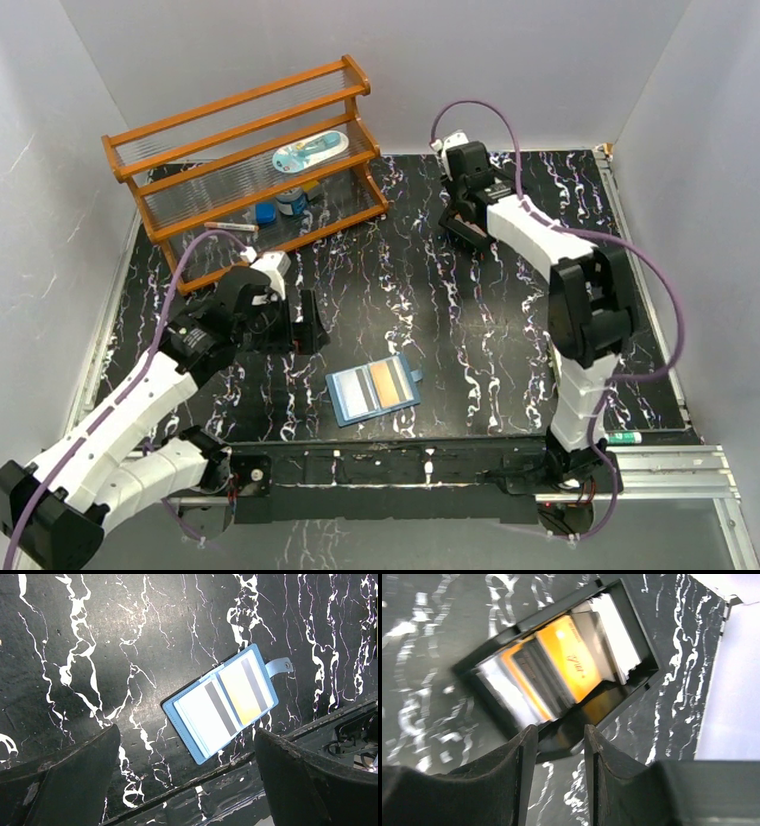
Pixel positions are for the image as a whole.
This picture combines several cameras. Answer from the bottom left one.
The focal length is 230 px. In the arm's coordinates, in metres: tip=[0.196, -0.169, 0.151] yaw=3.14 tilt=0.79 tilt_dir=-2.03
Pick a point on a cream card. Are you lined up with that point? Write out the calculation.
Cream card: pixel (206, 714)
Where the gripper would land if it went straight down: (139, 697)
Error right in the picture: about 0.084 m
Error up in the picture: about -0.026 m
Picture right, in the arm's axes = (cos(yaw), sin(yaw)) = (cos(3.14), sin(3.14)) = (-1.000, 0.002)
Picture up, in the arm's axes = (-sin(yaw), cos(yaw)) = (-0.002, -1.000)
Move = error right * picture right + error up * picture up = 0.084 * (-1.000, 0.002) + (-0.026) * (-0.002, -1.000) = (-0.084, 0.026) m
Target = tip + move = (0.196, -0.169) + (-0.084, 0.026) = (0.112, -0.143) m
Length of the move = sqrt((-0.084)^2 + 0.026^2) = 0.088 m
Lined up (within 0.02 m)? 0.088 >= 0.02, so no
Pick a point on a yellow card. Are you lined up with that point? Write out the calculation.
Yellow card: pixel (247, 690)
Where the gripper would land if it went straight down: (139, 697)
Error right in the picture: about 0.147 m
Error up in the picture: about 0.003 m
Picture right, in the arm's axes = (cos(yaw), sin(yaw)) = (cos(3.14), sin(3.14)) = (-1.000, 0.002)
Picture up, in the arm's axes = (-sin(yaw), cos(yaw)) = (-0.002, -1.000)
Move = error right * picture right + error up * picture up = 0.147 * (-1.000, 0.002) + 0.003 * (-0.002, -1.000) = (-0.147, -0.003) m
Target = tip + move = (0.196, -0.169) + (-0.147, -0.003) = (0.049, -0.172) m
Length of the move = sqrt((-0.147)^2 + (-0.003)^2) = 0.147 m
Lined up (within 0.02 m)? 0.147 >= 0.02, so no
